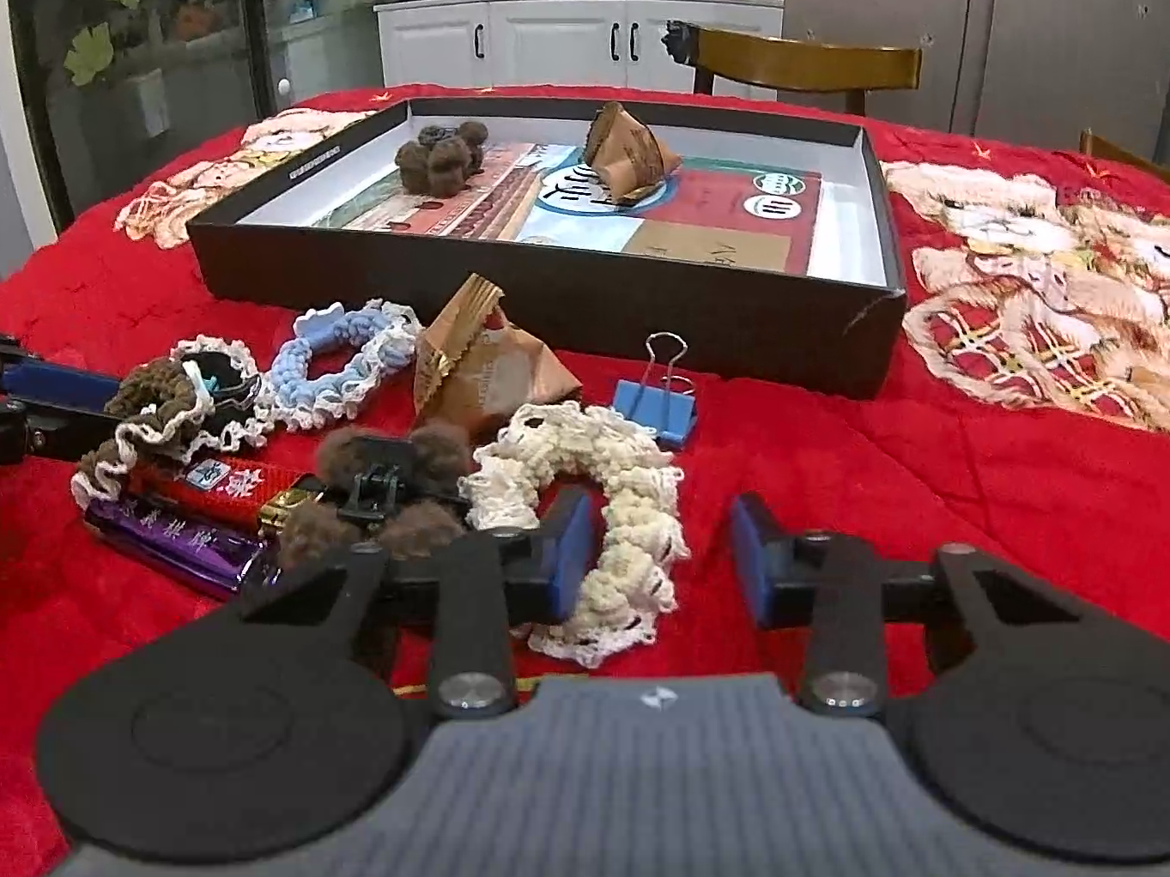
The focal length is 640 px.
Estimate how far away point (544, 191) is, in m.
0.35
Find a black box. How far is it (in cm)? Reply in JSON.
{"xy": [827, 335], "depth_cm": 20.4}
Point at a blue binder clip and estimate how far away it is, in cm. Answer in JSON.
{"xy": [659, 408], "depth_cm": 19.8}
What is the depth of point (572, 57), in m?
1.74
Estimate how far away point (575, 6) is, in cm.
165.0
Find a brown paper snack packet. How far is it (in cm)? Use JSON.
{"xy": [478, 365], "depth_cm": 18.4}
